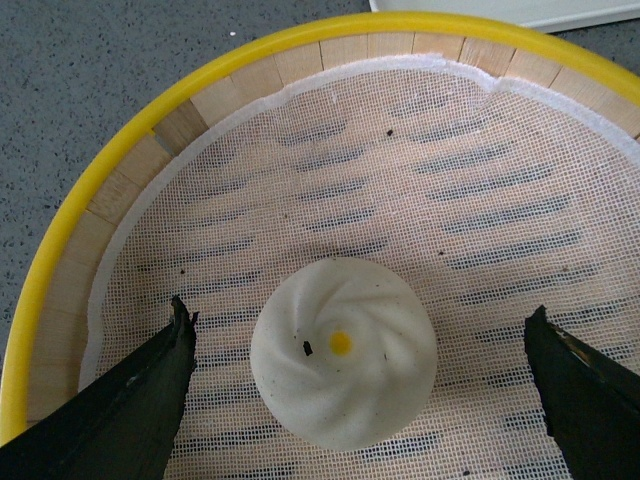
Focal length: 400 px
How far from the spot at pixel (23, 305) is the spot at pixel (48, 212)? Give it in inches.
approx 4.1 inches
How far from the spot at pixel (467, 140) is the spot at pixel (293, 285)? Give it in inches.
approx 3.6 inches
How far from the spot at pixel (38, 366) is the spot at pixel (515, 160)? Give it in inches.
approx 6.9 inches
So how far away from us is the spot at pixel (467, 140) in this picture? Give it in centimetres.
I'd estimate 15.6 centimetres.
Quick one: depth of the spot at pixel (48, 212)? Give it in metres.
That's 0.202 metres.
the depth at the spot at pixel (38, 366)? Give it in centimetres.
I'd estimate 11.7 centimetres.
